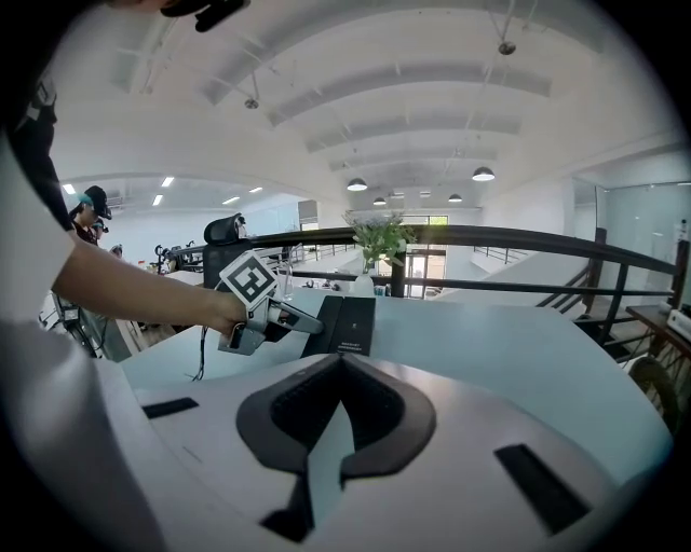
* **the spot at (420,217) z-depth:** 6.515 m.
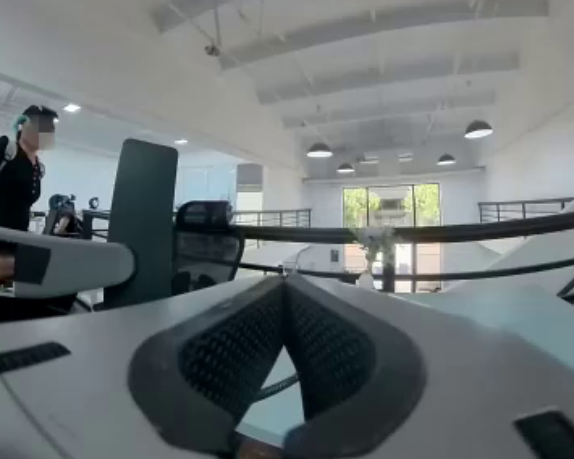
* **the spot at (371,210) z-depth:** 7.119 m.
